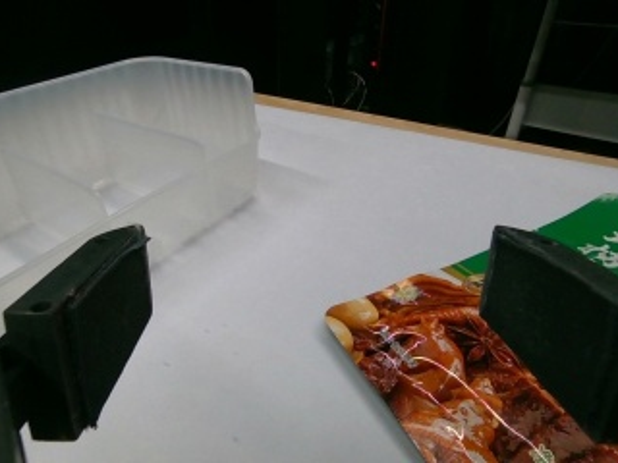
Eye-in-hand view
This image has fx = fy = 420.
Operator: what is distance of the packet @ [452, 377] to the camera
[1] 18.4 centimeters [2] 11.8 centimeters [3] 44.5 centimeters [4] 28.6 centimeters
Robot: 1
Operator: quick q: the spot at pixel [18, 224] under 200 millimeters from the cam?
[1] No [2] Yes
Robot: 1
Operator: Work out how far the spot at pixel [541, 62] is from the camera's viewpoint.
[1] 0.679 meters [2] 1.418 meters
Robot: 2
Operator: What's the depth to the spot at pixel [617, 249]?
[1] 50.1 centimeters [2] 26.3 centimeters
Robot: 2
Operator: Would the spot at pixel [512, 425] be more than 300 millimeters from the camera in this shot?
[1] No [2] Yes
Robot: 1
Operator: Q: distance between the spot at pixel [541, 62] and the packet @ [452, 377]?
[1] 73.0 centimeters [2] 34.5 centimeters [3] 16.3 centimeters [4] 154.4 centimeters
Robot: 4
